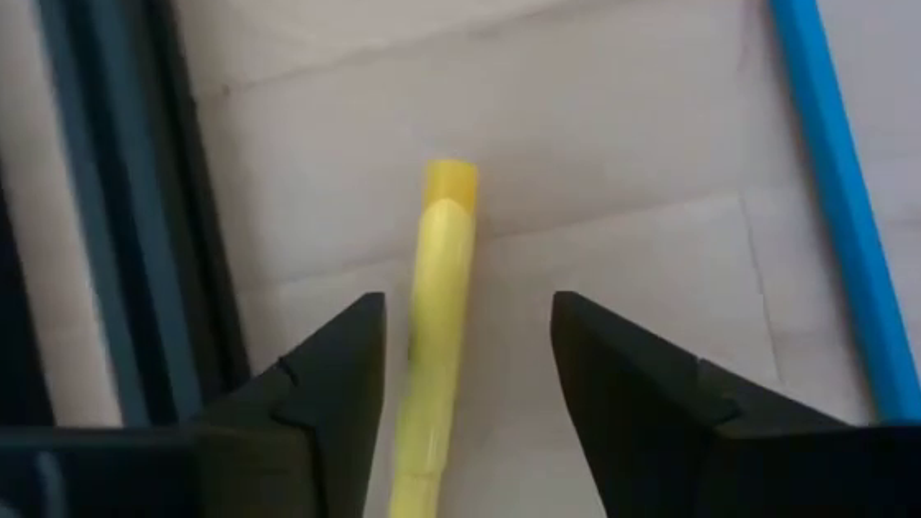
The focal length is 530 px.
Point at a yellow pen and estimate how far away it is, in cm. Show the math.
Location: (436, 321)
Edges: (410, 337), (462, 342)
Size in the image = √((462 − 410)² + (342 − 337)²) = 52 px
Actual size ≈ 1.0 cm
Depth = focal length × actual size / size in the image = 530 × 1.0 / 52 = 10.2 cm
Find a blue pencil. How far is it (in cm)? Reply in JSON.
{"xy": [833, 173], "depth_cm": 10.0}
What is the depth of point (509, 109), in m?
0.111
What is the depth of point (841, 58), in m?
0.102
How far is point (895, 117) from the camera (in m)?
0.101
